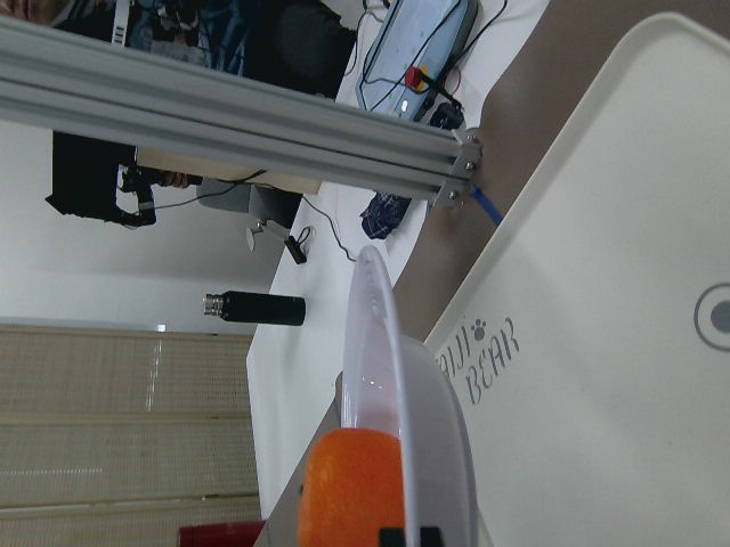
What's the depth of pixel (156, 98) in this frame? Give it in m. 0.386 m
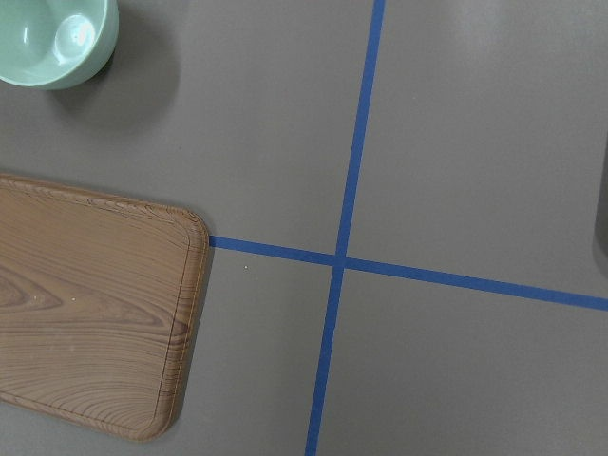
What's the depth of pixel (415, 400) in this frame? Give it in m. 0.377 m
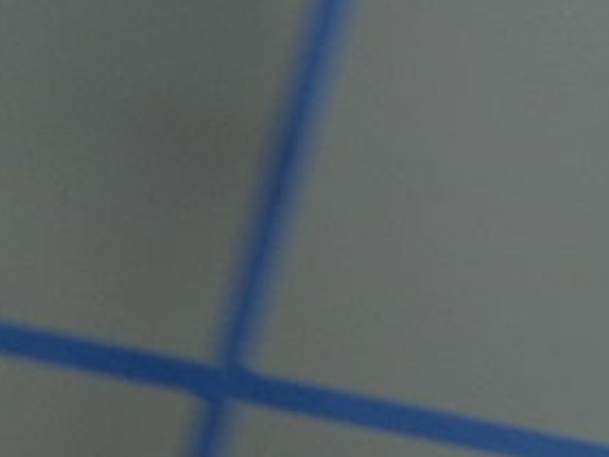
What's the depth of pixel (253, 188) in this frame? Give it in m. 0.304 m
